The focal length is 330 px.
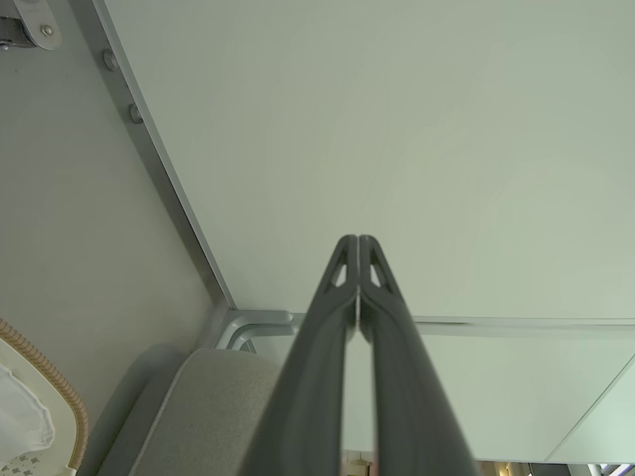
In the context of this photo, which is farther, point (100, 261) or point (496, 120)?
point (100, 261)

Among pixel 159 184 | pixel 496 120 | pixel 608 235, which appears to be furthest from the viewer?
pixel 159 184

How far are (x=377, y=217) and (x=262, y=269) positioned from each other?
31.3cm

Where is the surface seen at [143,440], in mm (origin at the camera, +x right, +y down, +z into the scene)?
(-301, 353, 583)

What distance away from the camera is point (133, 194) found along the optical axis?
661 mm

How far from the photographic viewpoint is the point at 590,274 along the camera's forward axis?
622 mm

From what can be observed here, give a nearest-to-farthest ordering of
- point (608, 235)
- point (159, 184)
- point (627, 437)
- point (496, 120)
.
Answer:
1. point (496, 120)
2. point (608, 235)
3. point (159, 184)
4. point (627, 437)

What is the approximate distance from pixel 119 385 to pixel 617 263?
1004 millimetres

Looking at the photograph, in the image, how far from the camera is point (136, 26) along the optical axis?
1.633 ft

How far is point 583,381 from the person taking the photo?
846 mm

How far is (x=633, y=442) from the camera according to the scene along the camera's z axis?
38.65 inches

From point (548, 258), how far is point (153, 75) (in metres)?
0.813

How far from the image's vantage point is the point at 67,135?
1.719 ft

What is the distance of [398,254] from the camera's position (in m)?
0.692

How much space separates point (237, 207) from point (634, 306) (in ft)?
3.001

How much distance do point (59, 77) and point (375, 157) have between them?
51.5 centimetres

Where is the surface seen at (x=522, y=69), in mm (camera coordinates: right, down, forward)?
(296, -246, 426)

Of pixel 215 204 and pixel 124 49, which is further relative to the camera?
pixel 215 204

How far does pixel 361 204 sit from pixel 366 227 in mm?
55

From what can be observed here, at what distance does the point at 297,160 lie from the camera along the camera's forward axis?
0.595m

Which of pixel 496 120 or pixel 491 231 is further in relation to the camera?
pixel 491 231

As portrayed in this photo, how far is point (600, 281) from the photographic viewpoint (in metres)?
0.627

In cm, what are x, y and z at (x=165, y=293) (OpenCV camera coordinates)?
(-33.6, 12.4, 75.1)
